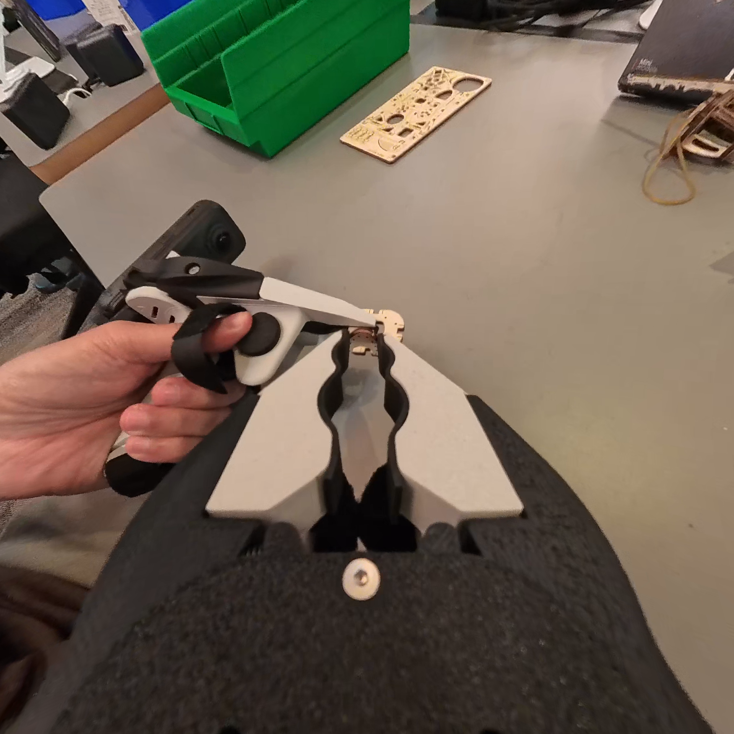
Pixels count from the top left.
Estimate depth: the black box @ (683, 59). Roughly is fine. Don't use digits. Two hundred fifty-eight millimetres.
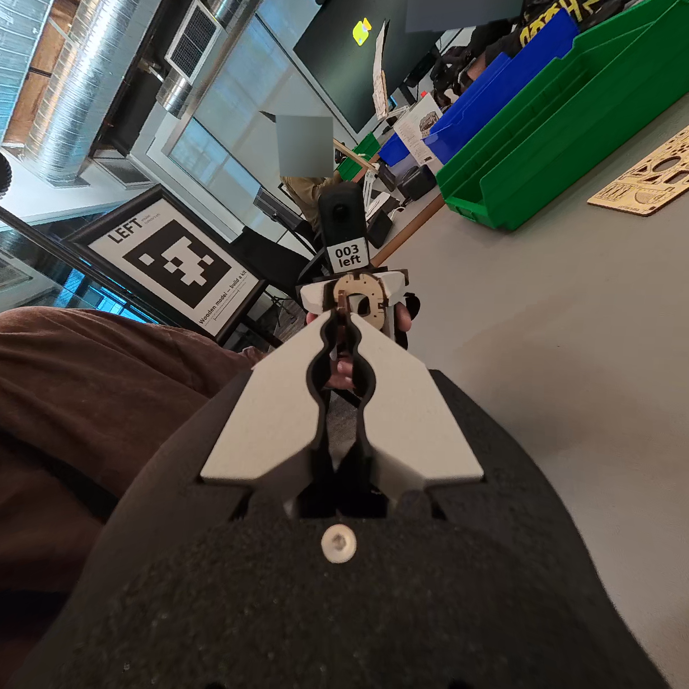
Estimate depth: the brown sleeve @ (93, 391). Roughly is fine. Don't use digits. Two hundred eighty-three millimetres.
